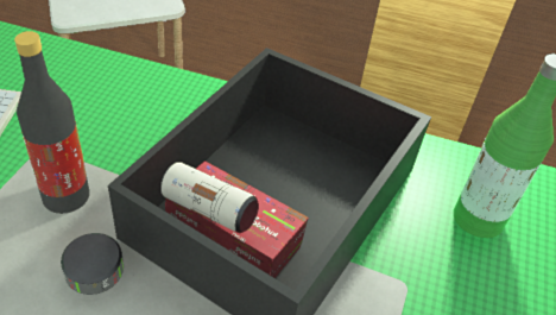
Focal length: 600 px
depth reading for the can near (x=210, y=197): 78 centimeters
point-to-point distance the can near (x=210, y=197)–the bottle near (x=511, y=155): 40 centimeters
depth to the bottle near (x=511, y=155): 83 centimeters
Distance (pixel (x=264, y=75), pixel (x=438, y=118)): 101 centimeters
